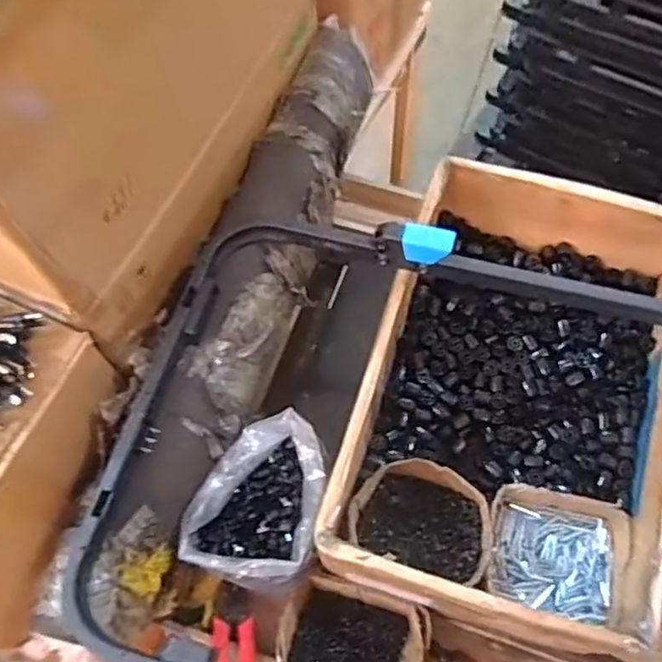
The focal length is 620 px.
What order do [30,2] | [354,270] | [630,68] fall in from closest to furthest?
[30,2] < [354,270] < [630,68]

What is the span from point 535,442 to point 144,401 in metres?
0.49

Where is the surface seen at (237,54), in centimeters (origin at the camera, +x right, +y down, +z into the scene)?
(-10.5, -31.1, 75.7)

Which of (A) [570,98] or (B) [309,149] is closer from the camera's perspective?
(B) [309,149]

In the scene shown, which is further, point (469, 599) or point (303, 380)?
point (303, 380)

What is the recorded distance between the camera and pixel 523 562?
2.297 ft

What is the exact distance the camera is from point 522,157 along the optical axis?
5.615ft

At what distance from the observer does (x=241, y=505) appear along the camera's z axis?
2.263ft

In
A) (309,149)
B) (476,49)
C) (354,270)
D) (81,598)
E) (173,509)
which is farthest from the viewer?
(476,49)

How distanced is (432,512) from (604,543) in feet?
0.67

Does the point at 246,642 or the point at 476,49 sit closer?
the point at 246,642

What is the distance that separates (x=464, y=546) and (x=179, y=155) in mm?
543

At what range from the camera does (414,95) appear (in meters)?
1.37

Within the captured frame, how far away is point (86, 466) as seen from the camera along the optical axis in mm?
685

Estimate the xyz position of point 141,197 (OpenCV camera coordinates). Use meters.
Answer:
(-0.189, -0.131, 0.650)

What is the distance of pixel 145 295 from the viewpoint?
0.71 m

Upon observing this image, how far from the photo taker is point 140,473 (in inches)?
24.55

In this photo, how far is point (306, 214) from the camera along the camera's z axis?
0.78 meters

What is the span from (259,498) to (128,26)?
1.553 ft

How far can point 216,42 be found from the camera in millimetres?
713

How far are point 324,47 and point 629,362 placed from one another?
1.923 feet

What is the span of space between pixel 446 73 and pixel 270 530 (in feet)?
5.97

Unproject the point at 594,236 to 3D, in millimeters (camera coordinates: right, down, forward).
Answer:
(361, -127, 854)
